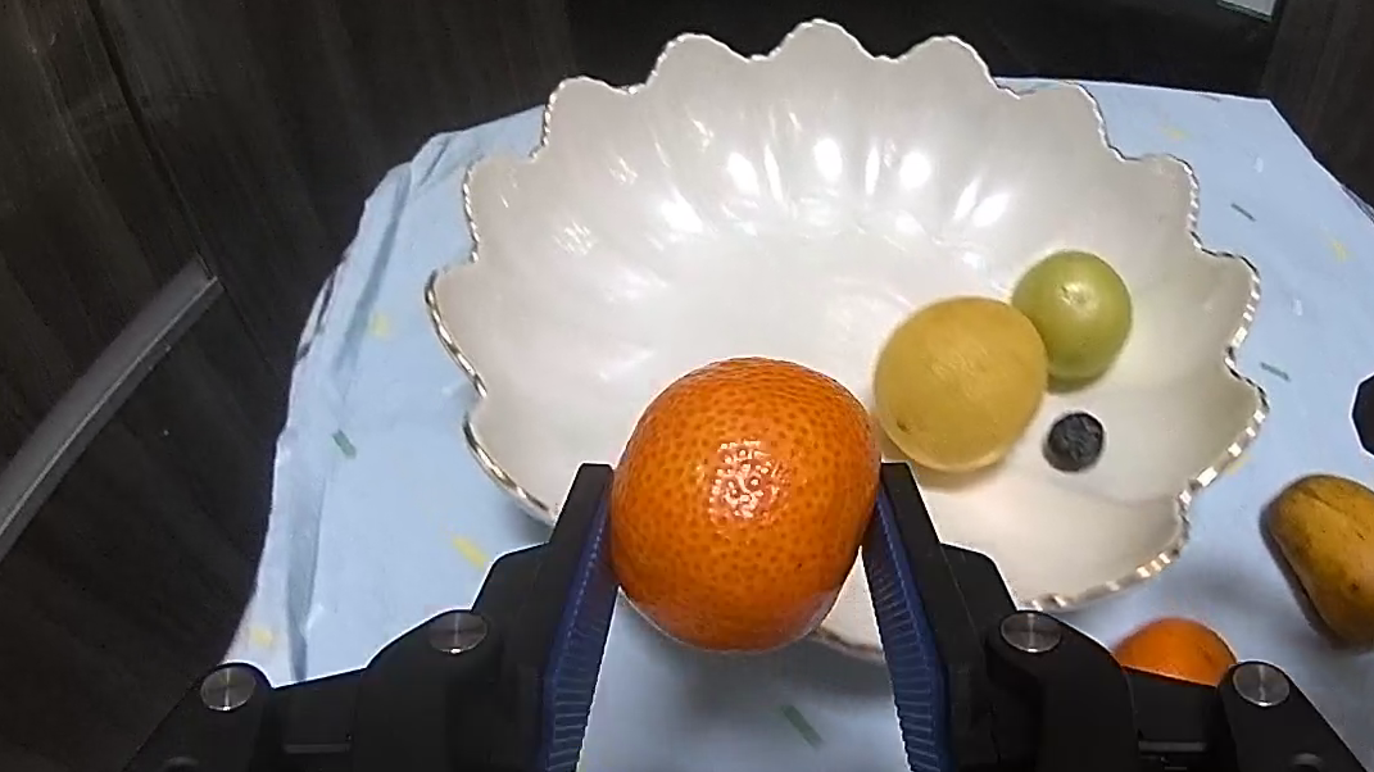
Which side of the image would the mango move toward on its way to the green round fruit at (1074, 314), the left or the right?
left

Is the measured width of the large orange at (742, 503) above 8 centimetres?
nope

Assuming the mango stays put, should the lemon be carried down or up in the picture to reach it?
down

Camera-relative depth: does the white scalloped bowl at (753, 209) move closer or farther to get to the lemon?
closer

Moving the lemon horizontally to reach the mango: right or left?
right

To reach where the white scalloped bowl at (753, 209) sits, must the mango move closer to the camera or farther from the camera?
farther

